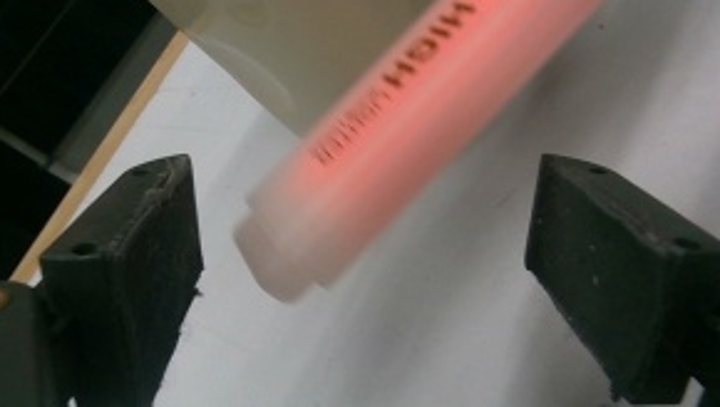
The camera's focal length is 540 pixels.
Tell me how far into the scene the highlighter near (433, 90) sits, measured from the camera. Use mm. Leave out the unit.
90
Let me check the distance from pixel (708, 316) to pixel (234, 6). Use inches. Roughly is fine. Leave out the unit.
5
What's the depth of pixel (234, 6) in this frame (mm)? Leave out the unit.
138
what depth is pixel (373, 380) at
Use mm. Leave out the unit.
147
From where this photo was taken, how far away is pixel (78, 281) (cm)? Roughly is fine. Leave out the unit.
7
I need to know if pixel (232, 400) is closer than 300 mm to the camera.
yes
